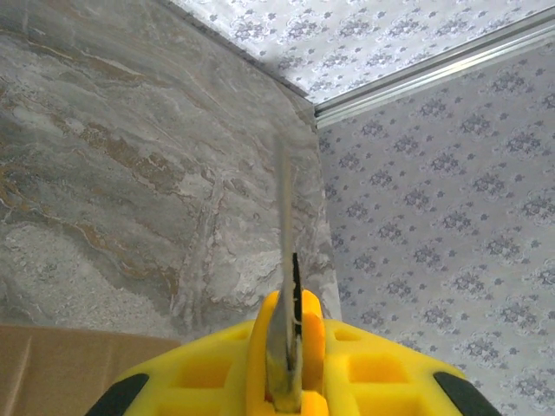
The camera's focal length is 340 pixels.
How far off is the surface at 46,237 from whoever took this picture? Use meters. Roughly is fine. 0.28 m.
How far off is the surface at 345,206 from whoever took this picture? Use meters. Roughly is fine. 0.78 m.
How far off is the surface at 420,239 from whoever took this picture? Use meters. Roughly is fine. 0.67 m.
